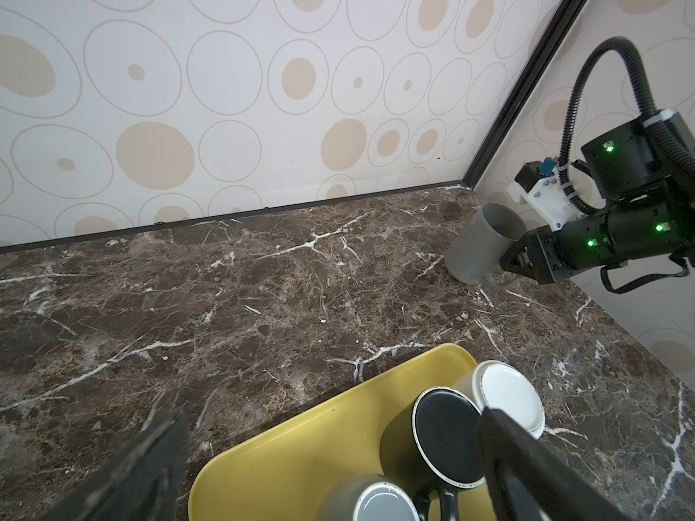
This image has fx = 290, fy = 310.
I want to know how far the surface at (293,217) is from the surface at (173,122). Answer: about 23.9 cm
I want to know how far the surface at (433,372) is from the surface at (397,73). Answer: about 48.7 cm
I want to know how far the surface at (39,332) is from the surface at (80,174). Answer: about 21.0 cm
Verify: the surface at (39,332) has smaller depth from the camera than the surface at (397,73). (Y/N) Answer: Y
Is it the surface at (293,217) or the surface at (173,122) that's closer to the camera? Answer: the surface at (173,122)
